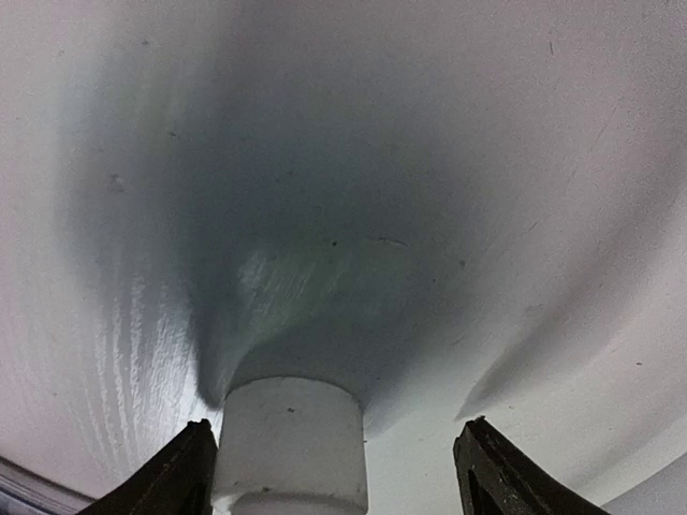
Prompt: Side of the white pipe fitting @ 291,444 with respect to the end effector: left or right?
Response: left

